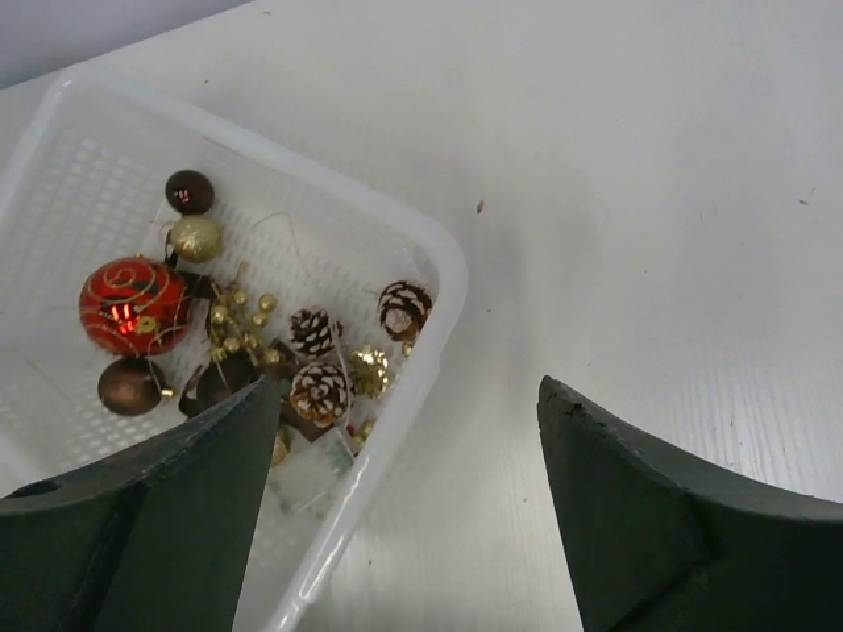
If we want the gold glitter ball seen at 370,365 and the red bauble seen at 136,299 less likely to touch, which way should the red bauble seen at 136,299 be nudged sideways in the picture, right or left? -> Left
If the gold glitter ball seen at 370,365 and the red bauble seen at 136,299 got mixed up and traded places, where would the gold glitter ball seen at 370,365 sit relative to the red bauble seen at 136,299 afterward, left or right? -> Left
